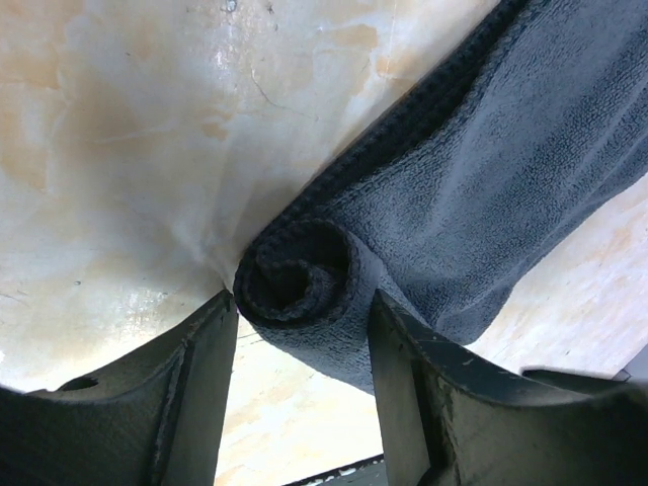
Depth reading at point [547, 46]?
14.6 centimetres

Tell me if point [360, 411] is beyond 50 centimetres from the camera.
no

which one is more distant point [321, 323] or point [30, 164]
point [321, 323]

